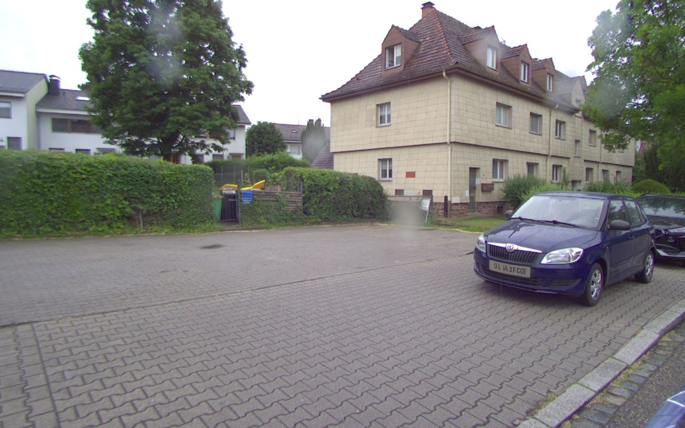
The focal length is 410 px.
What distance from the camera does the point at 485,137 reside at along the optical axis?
18.6 m

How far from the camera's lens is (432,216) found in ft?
54.6

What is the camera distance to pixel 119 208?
452 inches

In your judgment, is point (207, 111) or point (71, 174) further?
point (207, 111)

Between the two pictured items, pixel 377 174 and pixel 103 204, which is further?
pixel 377 174

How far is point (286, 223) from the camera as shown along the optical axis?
48.6 feet

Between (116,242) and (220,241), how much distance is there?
2346mm

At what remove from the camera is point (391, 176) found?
21.4m

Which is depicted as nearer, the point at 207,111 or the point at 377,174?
the point at 377,174

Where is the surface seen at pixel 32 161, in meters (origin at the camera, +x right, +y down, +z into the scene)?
(-7.56, -1.24, 10.14)

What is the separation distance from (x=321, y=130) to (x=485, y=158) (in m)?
20.9

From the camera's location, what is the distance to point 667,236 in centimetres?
830

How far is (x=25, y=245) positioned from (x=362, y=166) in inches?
595

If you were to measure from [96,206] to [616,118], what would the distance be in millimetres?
17235

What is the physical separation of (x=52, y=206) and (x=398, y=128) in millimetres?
13824

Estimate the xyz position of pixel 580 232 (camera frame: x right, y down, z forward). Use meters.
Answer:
(3.13, 0.24, 5.32)

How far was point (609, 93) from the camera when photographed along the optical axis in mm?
13036

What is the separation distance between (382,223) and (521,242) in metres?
11.5

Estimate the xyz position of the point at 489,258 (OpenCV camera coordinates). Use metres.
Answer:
(2.05, 0.60, 5.67)

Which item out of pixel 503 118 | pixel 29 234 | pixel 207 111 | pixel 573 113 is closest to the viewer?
pixel 29 234

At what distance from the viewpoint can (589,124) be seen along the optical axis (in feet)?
90.5

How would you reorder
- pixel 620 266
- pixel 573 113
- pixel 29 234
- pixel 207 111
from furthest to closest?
pixel 207 111 > pixel 573 113 > pixel 29 234 > pixel 620 266

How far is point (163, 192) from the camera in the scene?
12141mm
